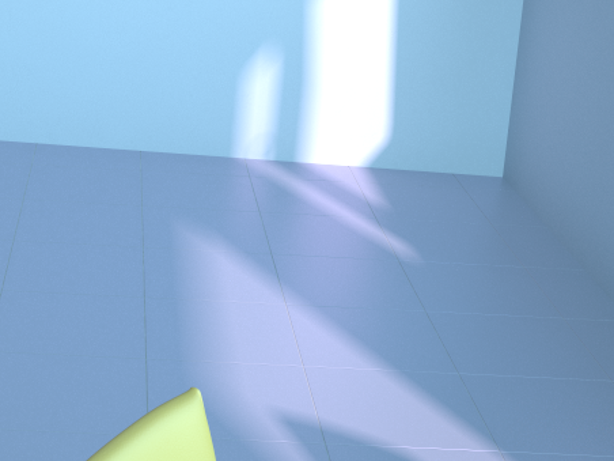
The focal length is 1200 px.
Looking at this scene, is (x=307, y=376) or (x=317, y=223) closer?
(x=307, y=376)

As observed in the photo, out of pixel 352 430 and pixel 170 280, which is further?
pixel 170 280

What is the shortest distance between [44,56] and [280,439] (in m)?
2.14

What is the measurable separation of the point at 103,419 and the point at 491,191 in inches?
85.3

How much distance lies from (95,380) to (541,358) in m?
1.16

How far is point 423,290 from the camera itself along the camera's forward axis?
139 inches

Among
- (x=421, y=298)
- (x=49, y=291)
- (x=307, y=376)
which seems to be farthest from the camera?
(x=421, y=298)

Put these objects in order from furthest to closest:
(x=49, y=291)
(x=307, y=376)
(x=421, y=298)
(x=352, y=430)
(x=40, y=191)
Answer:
(x=40, y=191) > (x=421, y=298) > (x=49, y=291) > (x=307, y=376) > (x=352, y=430)

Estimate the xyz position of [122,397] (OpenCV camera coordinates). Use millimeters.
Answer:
(-423, 384, 2762)

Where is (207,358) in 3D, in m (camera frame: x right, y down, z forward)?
(-0.25, 0.32, 2.99)

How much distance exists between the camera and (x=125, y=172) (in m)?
4.21

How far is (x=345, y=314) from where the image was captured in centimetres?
332

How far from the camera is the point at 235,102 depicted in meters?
4.42

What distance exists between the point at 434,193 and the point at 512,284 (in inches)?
30.2

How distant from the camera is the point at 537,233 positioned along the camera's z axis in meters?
4.08

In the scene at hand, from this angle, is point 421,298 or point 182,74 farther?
point 182,74

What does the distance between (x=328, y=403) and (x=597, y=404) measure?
66 cm

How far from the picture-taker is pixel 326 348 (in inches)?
123

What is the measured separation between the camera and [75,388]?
2.78 metres

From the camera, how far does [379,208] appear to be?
4.14 metres

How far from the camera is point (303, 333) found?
318 centimetres

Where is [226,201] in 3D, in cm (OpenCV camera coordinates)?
(-27, -10, 404)

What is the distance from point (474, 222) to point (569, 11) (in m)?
0.75
